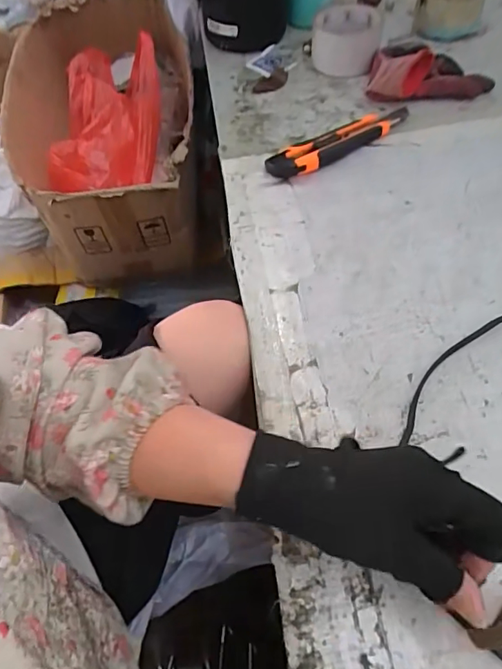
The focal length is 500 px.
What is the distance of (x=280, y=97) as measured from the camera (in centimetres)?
60.9

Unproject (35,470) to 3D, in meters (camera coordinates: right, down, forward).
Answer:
(-0.135, 0.085, 0.310)

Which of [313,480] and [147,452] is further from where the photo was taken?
[147,452]

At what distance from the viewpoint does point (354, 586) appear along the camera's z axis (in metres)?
0.299

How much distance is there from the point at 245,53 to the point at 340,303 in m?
0.444

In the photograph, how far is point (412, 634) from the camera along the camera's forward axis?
0.940ft

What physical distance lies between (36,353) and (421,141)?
451mm

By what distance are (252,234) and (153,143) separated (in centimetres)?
55.6

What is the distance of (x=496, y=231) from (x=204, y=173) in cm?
56.1

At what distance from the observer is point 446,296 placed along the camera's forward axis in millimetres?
418

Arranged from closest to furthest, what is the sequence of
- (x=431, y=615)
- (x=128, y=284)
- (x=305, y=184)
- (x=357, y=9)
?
1. (x=431, y=615)
2. (x=305, y=184)
3. (x=357, y=9)
4. (x=128, y=284)

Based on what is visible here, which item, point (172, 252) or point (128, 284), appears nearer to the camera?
point (172, 252)

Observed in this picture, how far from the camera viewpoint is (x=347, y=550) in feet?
0.865

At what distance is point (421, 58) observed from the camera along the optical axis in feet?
1.810

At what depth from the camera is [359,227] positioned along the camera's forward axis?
471mm

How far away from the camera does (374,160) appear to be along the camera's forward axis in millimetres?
524

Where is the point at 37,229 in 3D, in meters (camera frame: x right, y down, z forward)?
(-0.398, -0.195, 0.917)

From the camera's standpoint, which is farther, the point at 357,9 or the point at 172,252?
the point at 172,252

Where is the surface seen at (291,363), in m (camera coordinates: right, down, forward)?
(0.031, 0.022, 0.384)

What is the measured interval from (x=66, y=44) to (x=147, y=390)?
0.941 m

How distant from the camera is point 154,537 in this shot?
449mm

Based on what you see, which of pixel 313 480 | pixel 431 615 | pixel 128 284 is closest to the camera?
pixel 313 480

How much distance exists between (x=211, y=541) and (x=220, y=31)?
2.068 feet
